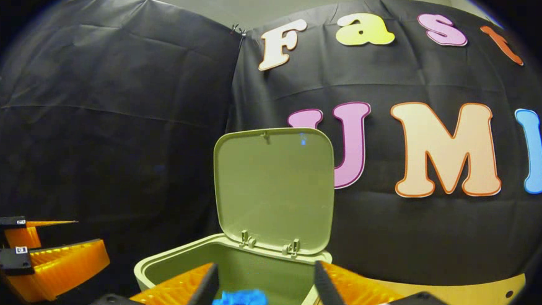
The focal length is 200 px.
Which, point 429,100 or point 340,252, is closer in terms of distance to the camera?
point 429,100

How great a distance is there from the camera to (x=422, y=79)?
0.448 metres

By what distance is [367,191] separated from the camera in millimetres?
530

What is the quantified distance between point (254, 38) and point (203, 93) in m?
0.490

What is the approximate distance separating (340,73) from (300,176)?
21.73 inches

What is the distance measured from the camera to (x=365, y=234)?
1.662 feet

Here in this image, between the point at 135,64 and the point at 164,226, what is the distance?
74.1 cm

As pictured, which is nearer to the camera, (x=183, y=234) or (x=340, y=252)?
(x=340, y=252)

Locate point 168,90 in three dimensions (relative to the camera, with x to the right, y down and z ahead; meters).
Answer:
(-0.407, -0.297, 0.686)

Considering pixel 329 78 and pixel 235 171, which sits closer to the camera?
pixel 235 171

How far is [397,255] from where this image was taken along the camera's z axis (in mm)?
431

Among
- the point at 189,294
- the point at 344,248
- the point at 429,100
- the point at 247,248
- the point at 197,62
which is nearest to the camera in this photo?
the point at 189,294

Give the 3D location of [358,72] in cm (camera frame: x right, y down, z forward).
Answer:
(29.8, -32.4, 58.6)

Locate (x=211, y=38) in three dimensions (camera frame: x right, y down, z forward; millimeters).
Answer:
(-299, -682, 827)

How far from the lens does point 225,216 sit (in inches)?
12.20

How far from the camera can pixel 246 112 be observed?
87.0cm

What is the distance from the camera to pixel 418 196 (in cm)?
43.0

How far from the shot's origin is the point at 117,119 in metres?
0.543

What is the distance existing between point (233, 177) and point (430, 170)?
52.7 cm

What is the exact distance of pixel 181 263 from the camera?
23.6 centimetres

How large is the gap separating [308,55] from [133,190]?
35.61 inches

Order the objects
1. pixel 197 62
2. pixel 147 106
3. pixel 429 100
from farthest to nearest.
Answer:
pixel 197 62
pixel 147 106
pixel 429 100

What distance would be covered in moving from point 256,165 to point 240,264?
0.210 metres
